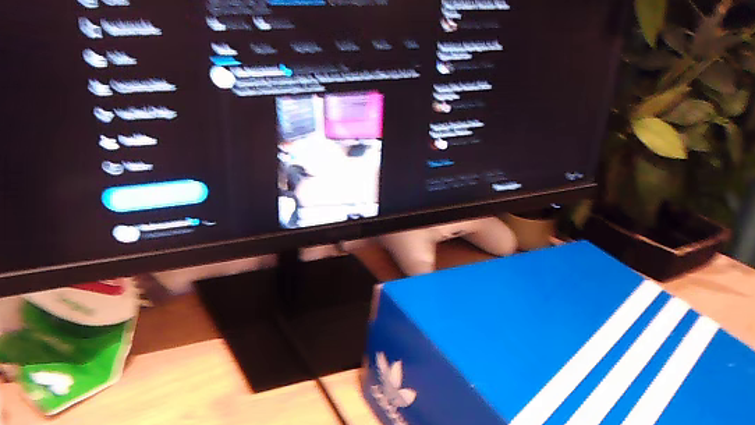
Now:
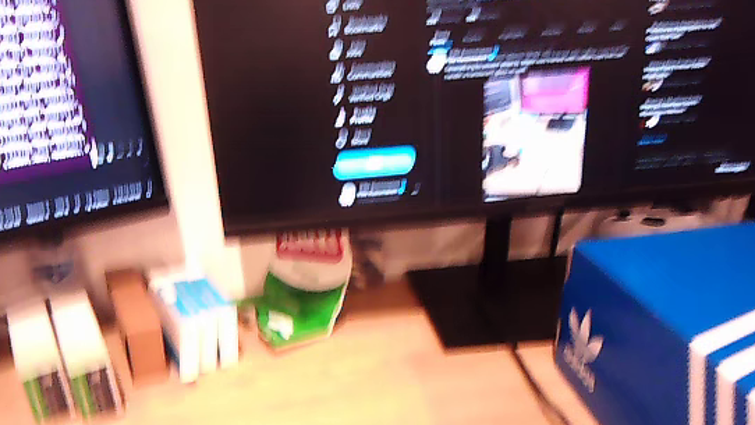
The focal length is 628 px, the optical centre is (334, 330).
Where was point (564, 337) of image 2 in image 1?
[372, 374]
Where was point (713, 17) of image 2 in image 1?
[500, 38]
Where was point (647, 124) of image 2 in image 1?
[438, 146]
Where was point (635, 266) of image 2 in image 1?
[444, 316]
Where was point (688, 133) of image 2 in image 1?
[474, 154]
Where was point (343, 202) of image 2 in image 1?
[122, 238]
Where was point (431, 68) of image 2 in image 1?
[219, 83]
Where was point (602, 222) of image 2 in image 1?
hidden
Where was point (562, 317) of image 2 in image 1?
[369, 353]
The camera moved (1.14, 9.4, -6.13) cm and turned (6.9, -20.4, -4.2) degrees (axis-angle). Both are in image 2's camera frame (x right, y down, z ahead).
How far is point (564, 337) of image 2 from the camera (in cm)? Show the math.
Same point in image 1: (372, 374)
Lens distortion: small
Corrected for the turn = (372, 374) rotated by (-6.9, 20.4, 4.2) degrees = (608, 471)
Shift in y = 471 - 337 = 134 px
Pixels from centre = 471 - 330 = 141 px
Depth = (focal length * move down - pixels from centre * move ahead) / shift = (628 * 9.4 - 141 * (-6.13)) / 134 = (5903.2 - (-864.33)) / 134 = 6767.53 / 134 = 50.5 cm
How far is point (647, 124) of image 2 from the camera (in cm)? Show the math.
Same point in image 1: (438, 146)
Lens distortion: small
Corrected for the turn = (438, 146) rotated by (-6.9, 20.4, 4.2) degrees = (699, 225)
Shift in y = 225 - 124 = 101 px
Pixels from centre = 225 - 330 = -105 px
Depth = (focal length * move down - pixels from centre * move ahead) / shift = (628 * 9.4 - (-105) * (-6.13)) / 101 = (5903.2 - 643.65) / 101 = 5259.55 / 101 = 52.1 cm
